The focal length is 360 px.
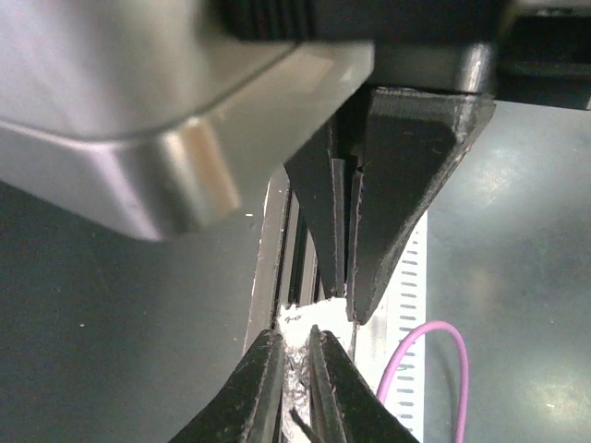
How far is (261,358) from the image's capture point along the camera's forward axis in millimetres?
76

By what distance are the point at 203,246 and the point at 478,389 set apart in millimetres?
298

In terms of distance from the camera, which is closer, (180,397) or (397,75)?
(397,75)

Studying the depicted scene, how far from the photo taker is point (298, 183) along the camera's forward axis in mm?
98

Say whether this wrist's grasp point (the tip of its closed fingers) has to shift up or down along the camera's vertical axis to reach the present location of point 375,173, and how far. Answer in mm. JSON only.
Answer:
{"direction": "up", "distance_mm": 44}

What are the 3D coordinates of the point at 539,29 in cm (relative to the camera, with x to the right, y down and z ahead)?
(4.7, -3.8, 7.0)

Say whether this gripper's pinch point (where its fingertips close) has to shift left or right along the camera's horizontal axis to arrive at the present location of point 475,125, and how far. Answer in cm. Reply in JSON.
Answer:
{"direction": "right", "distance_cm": 3.3}

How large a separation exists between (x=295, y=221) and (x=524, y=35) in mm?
297

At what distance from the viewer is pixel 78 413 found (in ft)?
0.93

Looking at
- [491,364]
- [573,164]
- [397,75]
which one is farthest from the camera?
[573,164]

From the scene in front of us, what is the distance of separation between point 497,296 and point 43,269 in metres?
0.43

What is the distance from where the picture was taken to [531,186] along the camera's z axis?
16.80 inches

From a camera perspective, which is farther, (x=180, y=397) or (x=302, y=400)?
(x=180, y=397)

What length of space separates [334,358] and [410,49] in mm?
61

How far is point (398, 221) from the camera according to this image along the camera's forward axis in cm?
8.5

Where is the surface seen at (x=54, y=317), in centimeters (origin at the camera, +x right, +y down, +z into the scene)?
(-20.1, 7.7, 29.8)

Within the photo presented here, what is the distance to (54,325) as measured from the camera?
29.6 centimetres

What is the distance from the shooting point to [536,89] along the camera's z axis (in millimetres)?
94

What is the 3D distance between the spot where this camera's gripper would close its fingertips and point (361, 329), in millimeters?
262

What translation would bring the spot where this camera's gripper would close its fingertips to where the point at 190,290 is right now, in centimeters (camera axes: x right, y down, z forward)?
(-9.5, 2.6, 22.9)

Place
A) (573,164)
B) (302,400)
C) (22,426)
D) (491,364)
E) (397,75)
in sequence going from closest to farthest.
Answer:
(397,75)
(302,400)
(22,426)
(491,364)
(573,164)

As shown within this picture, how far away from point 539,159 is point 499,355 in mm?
245

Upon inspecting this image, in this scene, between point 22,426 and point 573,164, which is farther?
point 573,164

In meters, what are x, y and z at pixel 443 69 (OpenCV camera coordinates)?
(0.026, -0.027, 0.062)

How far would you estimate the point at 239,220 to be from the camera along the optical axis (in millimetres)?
350

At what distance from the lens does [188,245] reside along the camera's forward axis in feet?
1.10
